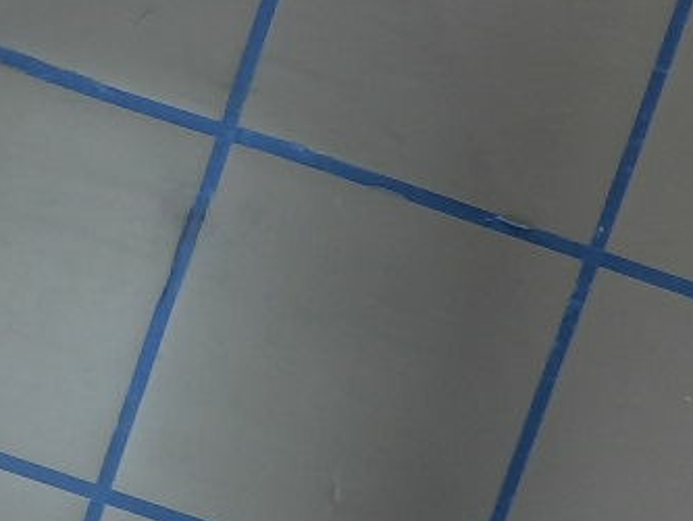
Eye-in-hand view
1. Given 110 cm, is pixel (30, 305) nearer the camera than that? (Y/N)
Y.
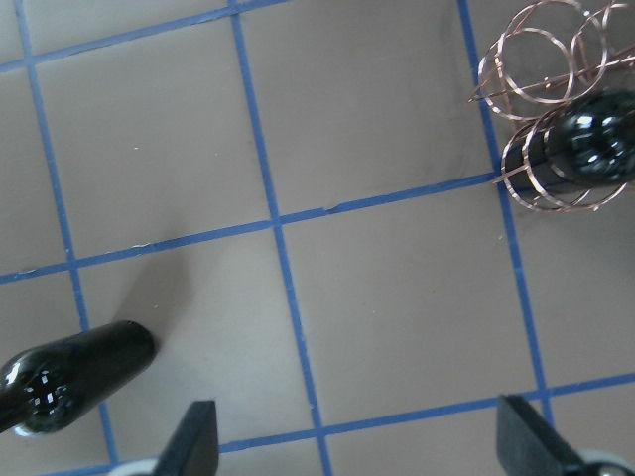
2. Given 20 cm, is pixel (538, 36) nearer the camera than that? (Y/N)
N.
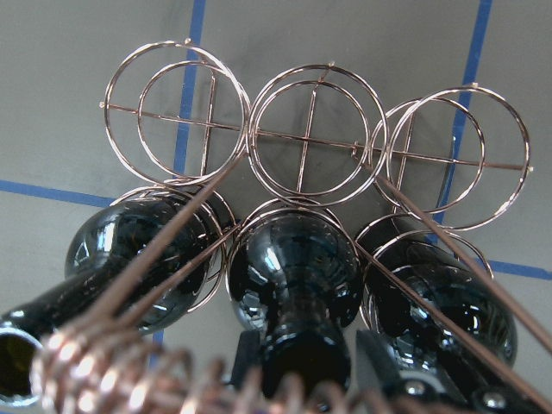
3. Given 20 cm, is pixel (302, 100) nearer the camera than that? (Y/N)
N.
